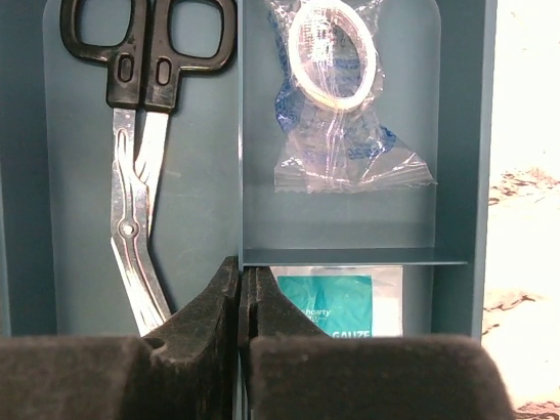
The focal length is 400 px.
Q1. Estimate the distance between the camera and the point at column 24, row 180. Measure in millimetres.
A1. 132

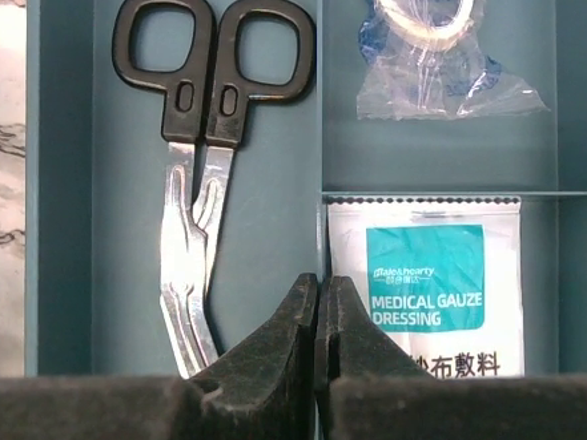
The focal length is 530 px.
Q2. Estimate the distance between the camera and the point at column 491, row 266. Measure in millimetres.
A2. 147

